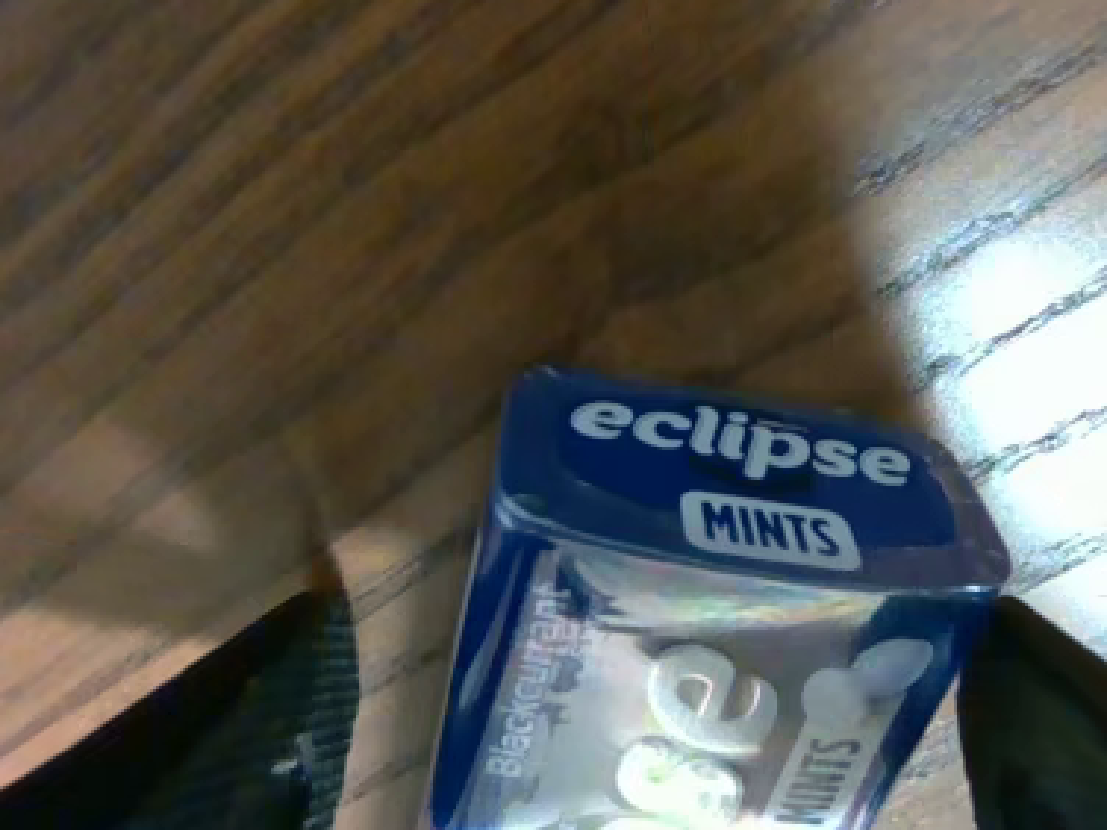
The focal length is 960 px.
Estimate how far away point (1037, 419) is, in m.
0.089
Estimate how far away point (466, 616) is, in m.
0.073
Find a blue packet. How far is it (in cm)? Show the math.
Position in the image: (743, 554)
Edge pixels: (468, 592), (949, 682)
Size in the image = √((949 - 468)² + (682 - 592)²) = 489 px
True size ≈ 3.7 cm
Depth = focal length × true size / size in the image = 960 × 3.7 / 489 = 7.3 cm
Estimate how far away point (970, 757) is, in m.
0.091
